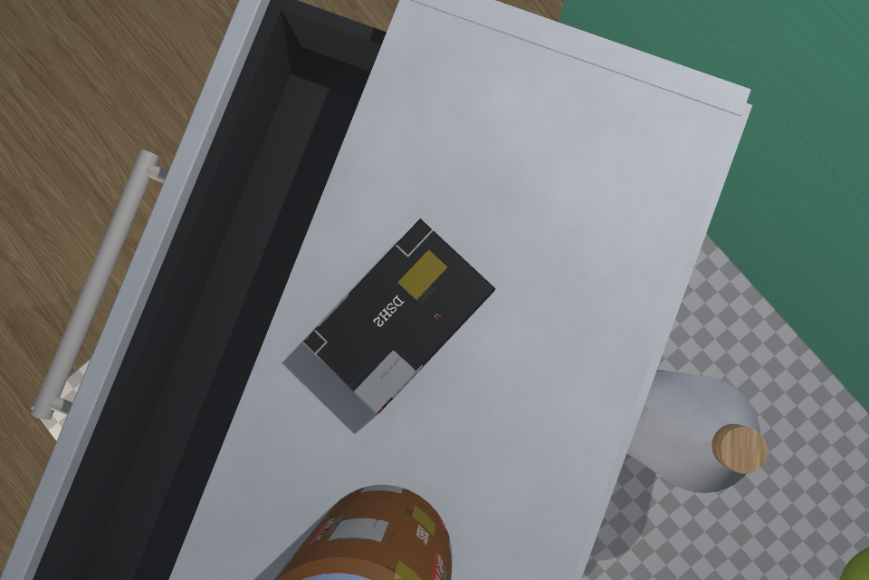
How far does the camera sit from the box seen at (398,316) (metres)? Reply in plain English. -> Around 0.326 m.
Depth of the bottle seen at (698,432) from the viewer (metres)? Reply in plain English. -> I'd estimate 0.476 m.
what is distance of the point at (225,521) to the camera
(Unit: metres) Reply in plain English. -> It's roughly 0.343 m from the lens.
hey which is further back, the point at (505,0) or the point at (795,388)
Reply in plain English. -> the point at (505,0)
